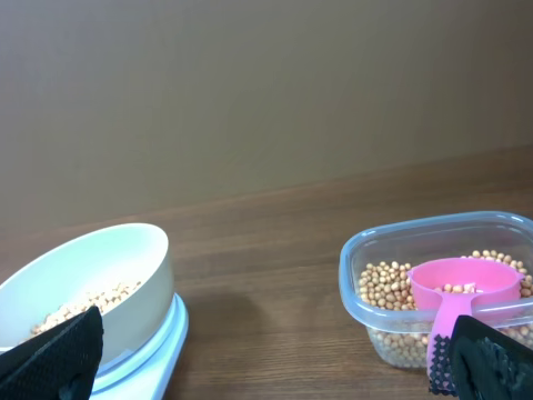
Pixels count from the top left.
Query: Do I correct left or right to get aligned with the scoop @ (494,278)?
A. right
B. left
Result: A
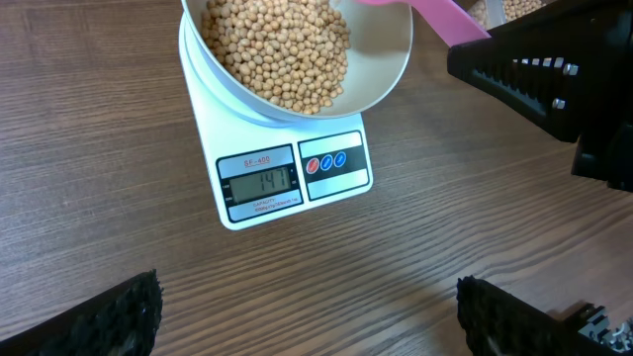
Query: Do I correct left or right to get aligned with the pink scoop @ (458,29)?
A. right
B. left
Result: A
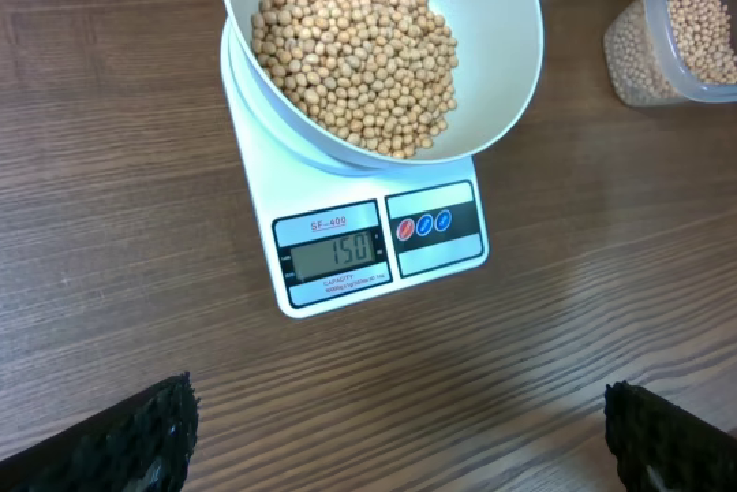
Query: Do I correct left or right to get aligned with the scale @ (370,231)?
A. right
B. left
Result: B
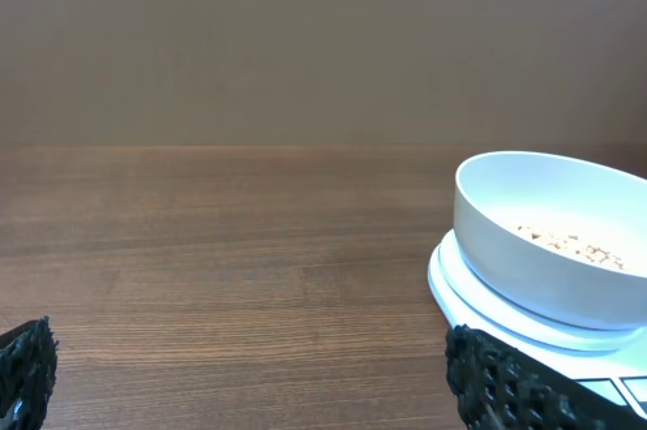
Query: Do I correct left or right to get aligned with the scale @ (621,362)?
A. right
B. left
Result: A
